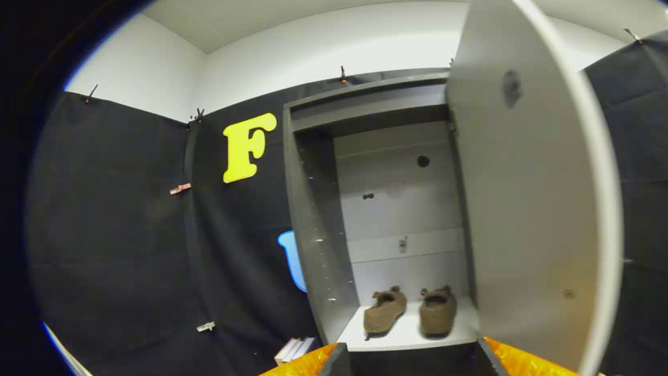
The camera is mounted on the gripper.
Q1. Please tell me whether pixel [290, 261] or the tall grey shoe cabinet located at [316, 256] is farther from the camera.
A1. pixel [290, 261]

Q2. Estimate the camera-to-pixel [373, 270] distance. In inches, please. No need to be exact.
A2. 30

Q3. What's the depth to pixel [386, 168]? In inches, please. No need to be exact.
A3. 31

